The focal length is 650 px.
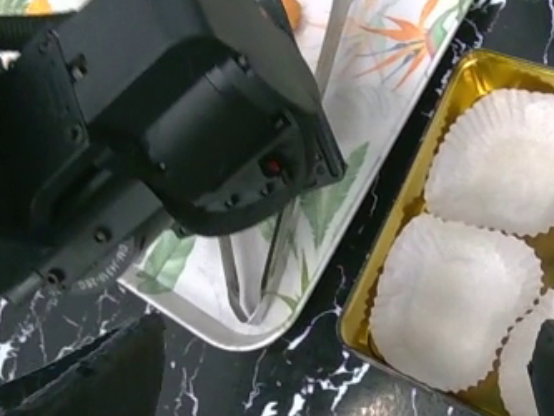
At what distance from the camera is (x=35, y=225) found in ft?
0.672

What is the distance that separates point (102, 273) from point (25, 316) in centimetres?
29.7

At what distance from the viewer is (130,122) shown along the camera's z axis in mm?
196

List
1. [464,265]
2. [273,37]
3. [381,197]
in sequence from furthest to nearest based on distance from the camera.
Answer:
1. [381,197]
2. [464,265]
3. [273,37]

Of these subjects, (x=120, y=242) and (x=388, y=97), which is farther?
(x=388, y=97)

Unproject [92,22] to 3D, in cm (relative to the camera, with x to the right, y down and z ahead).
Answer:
(-5.3, -5.4, 20.0)

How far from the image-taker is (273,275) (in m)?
0.405

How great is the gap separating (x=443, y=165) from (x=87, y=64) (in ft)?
0.703

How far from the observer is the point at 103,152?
7.79 inches

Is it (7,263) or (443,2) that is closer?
(7,263)

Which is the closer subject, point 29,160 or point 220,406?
point 29,160

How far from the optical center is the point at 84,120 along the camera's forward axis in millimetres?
194

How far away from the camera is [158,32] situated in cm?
18.3

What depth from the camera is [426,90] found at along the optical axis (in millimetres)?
396

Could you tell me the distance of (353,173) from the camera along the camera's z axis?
1.313 feet

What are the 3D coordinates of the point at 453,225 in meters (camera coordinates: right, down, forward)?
(0.093, 0.009, 0.337)

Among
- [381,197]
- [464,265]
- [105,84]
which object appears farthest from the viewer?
[381,197]

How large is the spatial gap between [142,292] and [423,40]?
0.785ft

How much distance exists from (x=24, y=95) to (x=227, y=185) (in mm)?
68

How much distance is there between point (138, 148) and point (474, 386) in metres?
0.212

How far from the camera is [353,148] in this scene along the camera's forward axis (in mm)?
405

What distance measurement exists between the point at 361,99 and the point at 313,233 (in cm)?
9.0

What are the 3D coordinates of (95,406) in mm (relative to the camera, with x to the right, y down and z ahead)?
(-31, 34, 113)
